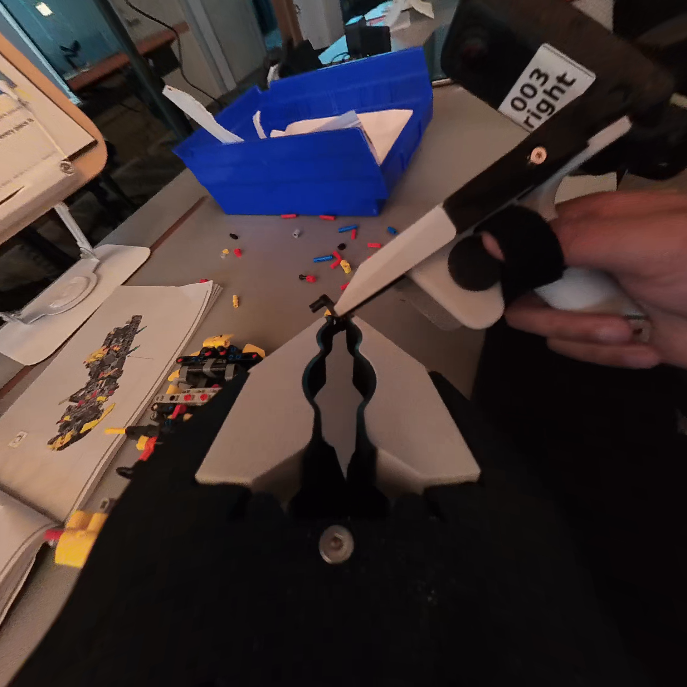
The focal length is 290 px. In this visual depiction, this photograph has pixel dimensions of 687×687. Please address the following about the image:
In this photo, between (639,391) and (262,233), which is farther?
(262,233)

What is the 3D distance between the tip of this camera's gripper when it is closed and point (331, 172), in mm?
247

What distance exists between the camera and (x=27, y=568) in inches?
8.18

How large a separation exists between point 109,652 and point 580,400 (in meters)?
0.214

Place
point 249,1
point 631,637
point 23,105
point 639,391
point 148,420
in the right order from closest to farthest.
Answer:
point 631,637, point 639,391, point 148,420, point 23,105, point 249,1

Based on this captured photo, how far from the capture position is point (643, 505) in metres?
0.137

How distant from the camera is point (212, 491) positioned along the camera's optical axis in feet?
0.202

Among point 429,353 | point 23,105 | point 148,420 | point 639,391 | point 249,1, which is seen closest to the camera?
point 639,391

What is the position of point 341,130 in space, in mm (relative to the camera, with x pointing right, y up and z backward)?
(-2, 205, -277)

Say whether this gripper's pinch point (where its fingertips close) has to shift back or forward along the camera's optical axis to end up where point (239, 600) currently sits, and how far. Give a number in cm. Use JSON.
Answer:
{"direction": "back", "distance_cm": 10.9}

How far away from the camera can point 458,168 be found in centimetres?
37.0

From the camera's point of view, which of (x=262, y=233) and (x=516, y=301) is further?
(x=262, y=233)

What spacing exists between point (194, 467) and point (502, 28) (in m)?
0.223

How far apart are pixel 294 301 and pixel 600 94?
0.255 meters

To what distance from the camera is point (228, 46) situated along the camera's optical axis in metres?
3.978

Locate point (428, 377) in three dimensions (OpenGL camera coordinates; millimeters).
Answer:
(28, -11, -93)

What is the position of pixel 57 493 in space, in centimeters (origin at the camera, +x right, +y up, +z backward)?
(-24.2, -12.7, -24.4)

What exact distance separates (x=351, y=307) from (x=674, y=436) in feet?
0.587

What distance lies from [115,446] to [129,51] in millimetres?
697

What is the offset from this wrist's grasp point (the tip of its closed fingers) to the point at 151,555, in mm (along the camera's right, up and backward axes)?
(-34, -52, 101)

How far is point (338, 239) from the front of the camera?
35.3 centimetres

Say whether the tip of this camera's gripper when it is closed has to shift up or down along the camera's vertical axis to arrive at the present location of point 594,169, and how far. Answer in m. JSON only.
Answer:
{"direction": "up", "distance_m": 0.086}

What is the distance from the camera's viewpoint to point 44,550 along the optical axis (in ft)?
0.732

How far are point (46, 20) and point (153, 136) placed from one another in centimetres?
101.8

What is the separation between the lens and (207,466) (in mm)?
66

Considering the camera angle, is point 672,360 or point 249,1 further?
point 249,1

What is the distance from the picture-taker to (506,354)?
198 mm
